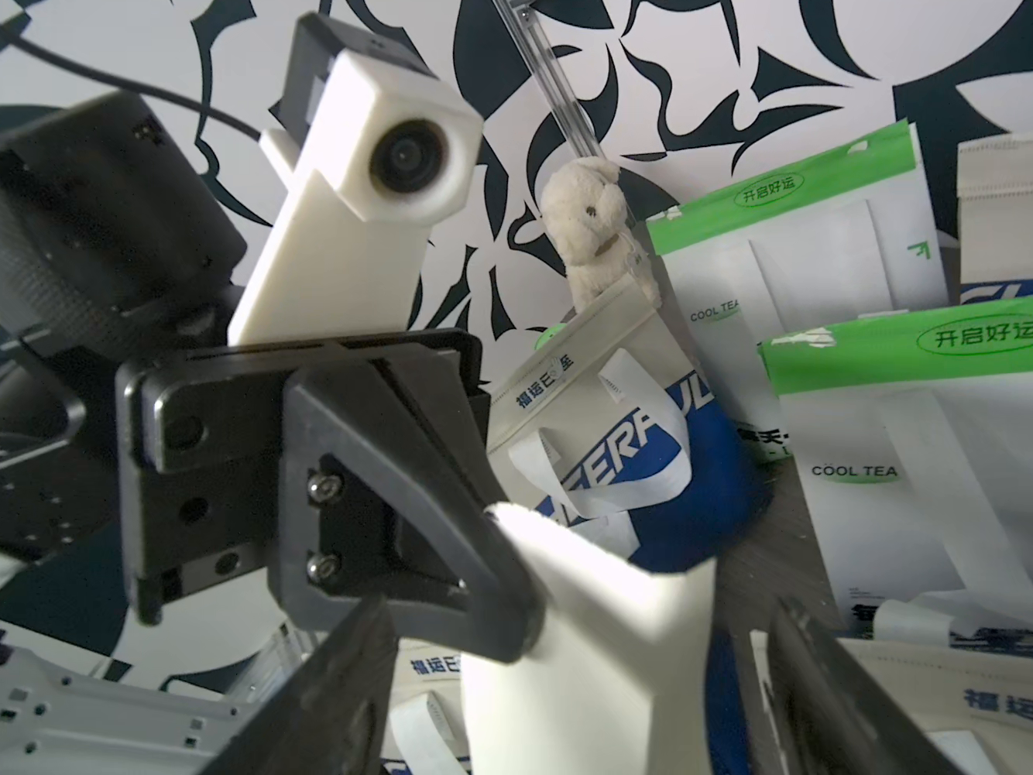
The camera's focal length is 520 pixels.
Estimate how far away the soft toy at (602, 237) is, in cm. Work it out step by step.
Physical size ≈ 10.5 cm
Endpoints: (557, 252), (628, 229)
Apparent size = √((628 − 557)² + (252 − 229)²) = 75 px
Distance from the camera = focal length × physical size / apparent size = 520 × 10.5 / 75 = 72.8 cm
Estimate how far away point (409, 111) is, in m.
0.116
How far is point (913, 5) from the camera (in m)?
0.478
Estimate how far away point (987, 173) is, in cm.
29.5
